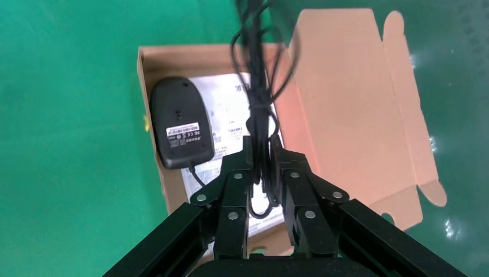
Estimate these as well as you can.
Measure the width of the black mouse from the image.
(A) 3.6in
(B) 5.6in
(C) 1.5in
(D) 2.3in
(D) 2.3in
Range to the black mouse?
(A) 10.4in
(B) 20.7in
(A) 10.4in
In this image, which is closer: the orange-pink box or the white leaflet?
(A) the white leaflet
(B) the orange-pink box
(B) the orange-pink box
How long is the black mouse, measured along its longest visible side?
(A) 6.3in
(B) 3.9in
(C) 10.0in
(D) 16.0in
(B) 3.9in
